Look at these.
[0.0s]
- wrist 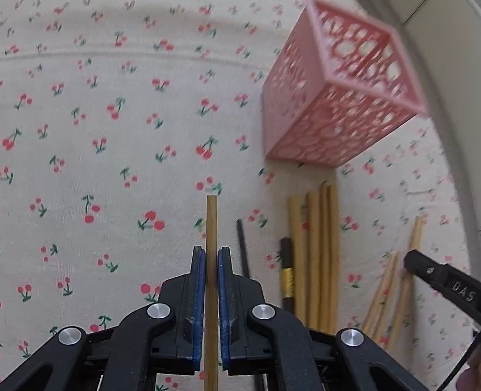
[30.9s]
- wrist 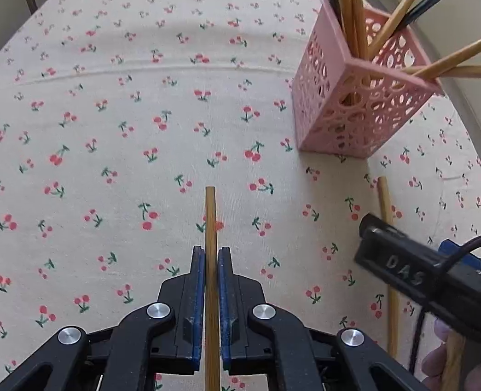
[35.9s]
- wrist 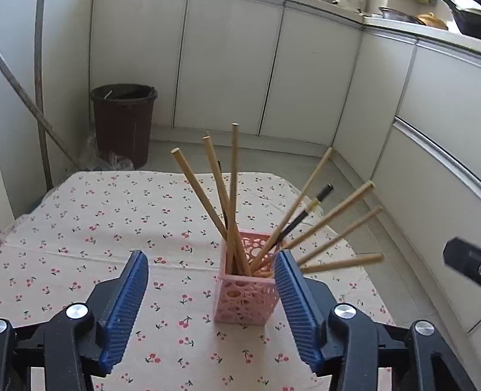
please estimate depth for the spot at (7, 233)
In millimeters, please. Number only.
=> 371
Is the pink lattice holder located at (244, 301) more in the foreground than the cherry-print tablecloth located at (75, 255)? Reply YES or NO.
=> YES
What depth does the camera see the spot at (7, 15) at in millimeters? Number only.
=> 370
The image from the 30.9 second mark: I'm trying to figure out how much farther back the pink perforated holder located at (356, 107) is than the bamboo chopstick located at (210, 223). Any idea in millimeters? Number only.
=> 30
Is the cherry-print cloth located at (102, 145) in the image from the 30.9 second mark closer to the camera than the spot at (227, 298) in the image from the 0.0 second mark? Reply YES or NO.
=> NO
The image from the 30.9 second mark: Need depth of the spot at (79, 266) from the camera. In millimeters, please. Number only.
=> 158
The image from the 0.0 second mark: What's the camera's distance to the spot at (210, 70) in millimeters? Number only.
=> 223
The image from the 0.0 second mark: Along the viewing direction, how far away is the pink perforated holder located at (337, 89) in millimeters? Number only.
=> 130
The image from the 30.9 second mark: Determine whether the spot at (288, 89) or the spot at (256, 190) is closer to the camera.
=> spot at (256, 190)
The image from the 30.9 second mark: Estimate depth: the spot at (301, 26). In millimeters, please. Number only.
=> 277
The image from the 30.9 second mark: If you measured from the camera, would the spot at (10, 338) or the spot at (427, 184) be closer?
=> spot at (10, 338)
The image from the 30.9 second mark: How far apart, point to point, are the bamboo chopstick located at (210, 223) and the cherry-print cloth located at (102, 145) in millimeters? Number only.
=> 118
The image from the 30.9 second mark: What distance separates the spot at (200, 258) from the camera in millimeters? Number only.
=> 111
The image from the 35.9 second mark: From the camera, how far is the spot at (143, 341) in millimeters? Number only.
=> 285
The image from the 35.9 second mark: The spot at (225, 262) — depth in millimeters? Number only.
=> 298
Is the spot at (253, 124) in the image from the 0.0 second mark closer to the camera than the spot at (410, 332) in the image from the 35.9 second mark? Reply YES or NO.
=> NO
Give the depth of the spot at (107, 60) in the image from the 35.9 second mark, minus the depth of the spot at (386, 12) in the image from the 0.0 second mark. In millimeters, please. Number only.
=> 159
